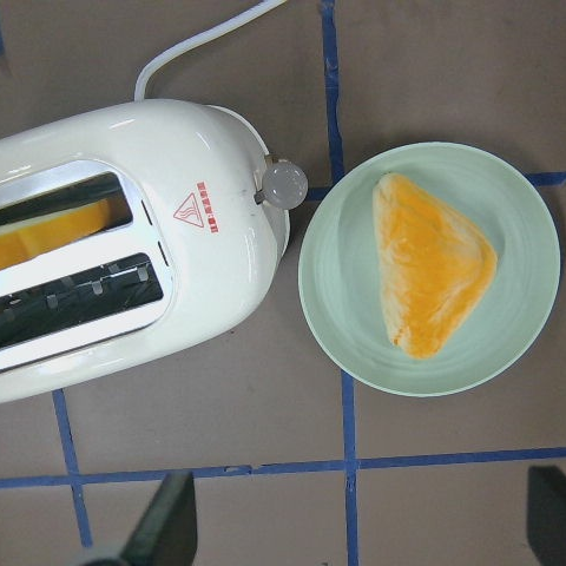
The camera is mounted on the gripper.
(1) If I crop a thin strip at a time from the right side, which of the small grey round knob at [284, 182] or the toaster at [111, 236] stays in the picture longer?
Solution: The toaster
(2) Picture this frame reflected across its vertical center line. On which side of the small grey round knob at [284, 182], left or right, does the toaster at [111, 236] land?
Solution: Right
